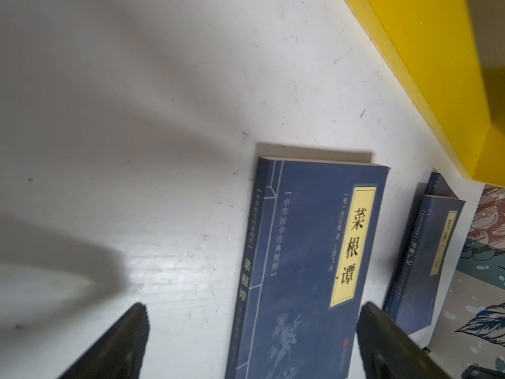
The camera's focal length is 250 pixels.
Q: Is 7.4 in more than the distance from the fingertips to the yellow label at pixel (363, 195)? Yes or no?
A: yes
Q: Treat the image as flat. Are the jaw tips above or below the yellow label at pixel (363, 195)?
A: below
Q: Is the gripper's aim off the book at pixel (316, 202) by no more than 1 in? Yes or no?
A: no
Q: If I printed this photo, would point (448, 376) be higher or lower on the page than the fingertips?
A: lower
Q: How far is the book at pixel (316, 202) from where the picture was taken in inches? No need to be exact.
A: about 6 in
